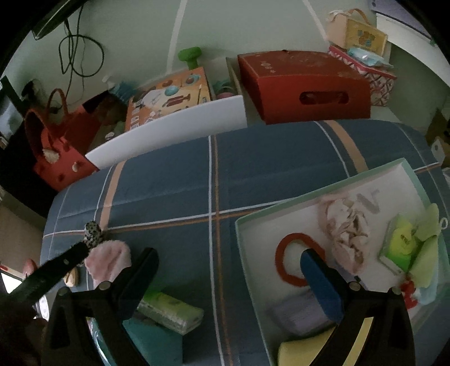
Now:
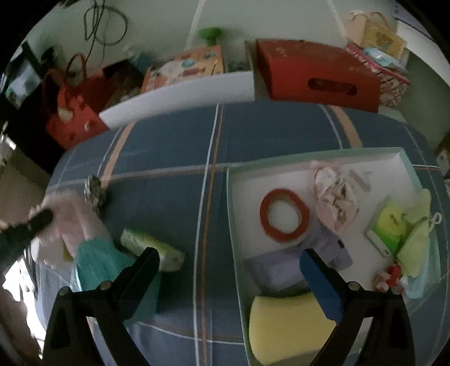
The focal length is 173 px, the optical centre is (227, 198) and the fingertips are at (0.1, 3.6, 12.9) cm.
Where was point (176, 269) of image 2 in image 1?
[196, 326]
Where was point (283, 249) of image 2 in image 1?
[303, 294]
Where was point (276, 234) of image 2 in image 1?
[295, 281]
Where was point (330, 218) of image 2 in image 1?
[347, 260]
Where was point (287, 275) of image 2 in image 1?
[311, 319]
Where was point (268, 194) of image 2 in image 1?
[281, 241]
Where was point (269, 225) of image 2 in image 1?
[286, 273]
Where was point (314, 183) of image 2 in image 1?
[326, 220]
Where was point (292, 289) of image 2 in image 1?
[316, 329]
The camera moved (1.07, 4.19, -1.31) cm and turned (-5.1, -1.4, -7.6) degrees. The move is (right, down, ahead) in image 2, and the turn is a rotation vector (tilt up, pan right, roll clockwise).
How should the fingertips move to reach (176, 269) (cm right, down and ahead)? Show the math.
Same point in image 1: (196, 326)
Lens distortion: too large to triangulate
Estimated depth: about 17.7 cm
Right of the camera: about -5.8 cm
Down from the camera: about 8.0 cm
Offset = (right, down, depth) - fingertips = (-5.8, 8.0, 17.7) - (0.1, 3.6, 12.9) = (-5.9, 4.4, 4.8) cm
Between the fingers? no
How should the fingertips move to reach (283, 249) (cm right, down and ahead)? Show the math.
Same point in image 1: (303, 294)
Lens distortion: too large to triangulate
Estimated depth: about 16.7 cm
Right of the camera: about 5.7 cm
Down from the camera: about 5.3 cm
Offset = (right, down, depth) - fingertips = (5.7, 5.3, 16.7) - (0.1, 3.6, 12.9) = (5.6, 1.7, 3.8) cm
Between the fingers? no
